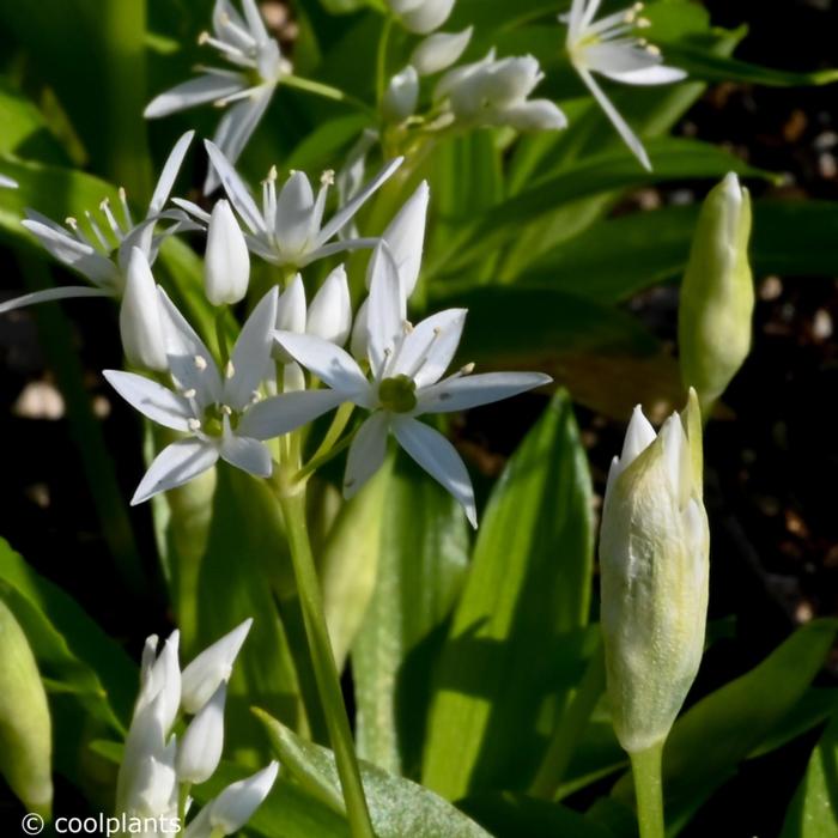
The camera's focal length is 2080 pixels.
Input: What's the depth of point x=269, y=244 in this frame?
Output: About 6.6 in
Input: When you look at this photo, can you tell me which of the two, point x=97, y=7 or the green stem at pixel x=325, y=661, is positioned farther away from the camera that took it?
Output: Point x=97, y=7
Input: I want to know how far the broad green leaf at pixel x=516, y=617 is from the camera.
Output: About 8.1 in
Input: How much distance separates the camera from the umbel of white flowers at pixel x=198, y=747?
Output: About 5.7 in
